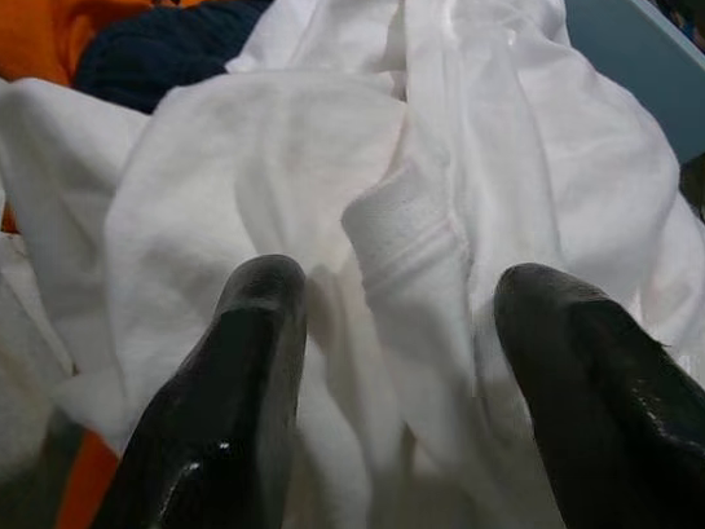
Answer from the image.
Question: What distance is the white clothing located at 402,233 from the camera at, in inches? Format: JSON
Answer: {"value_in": 4.2}

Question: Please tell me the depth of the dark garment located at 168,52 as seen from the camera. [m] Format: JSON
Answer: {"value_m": 0.185}

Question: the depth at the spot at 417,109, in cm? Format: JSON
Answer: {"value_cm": 16.2}

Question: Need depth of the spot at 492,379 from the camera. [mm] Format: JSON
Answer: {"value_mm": 96}

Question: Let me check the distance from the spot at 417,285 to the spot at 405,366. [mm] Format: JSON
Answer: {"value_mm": 16}

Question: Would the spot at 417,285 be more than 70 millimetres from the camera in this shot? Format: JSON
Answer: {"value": true}

